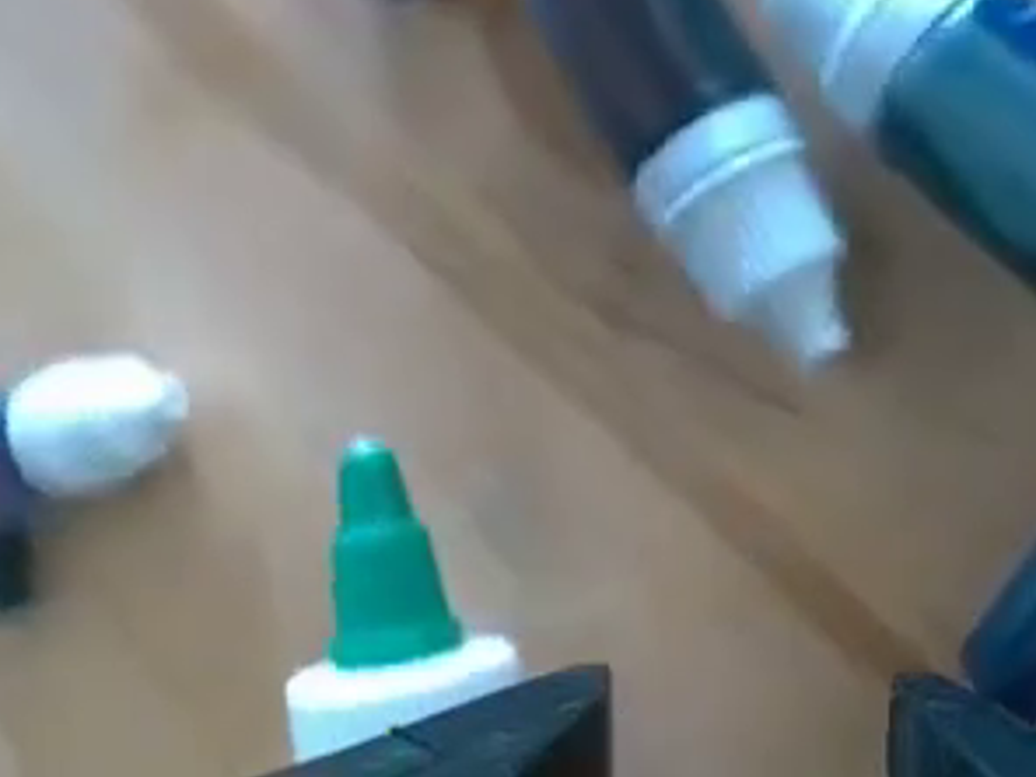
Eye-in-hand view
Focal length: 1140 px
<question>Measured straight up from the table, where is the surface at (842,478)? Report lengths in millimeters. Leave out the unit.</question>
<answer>0</answer>
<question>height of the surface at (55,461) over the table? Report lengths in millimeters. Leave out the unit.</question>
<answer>15</answer>
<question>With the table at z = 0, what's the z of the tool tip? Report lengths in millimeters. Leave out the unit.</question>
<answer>21</answer>
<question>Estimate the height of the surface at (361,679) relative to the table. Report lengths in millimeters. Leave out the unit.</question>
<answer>25</answer>
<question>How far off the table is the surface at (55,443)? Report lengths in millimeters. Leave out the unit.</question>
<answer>16</answer>
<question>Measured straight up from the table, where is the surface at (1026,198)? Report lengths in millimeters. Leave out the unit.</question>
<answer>16</answer>
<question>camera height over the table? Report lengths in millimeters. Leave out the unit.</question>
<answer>120</answer>
